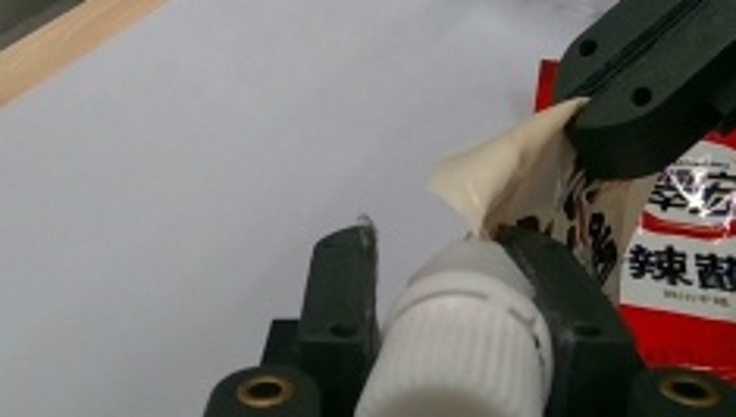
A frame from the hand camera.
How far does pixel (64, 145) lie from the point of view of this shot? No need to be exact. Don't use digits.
thirty-nine centimetres
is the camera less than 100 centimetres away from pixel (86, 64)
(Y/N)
Y
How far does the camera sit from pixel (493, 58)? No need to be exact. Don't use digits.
forty-three centimetres
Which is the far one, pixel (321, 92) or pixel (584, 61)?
pixel (321, 92)
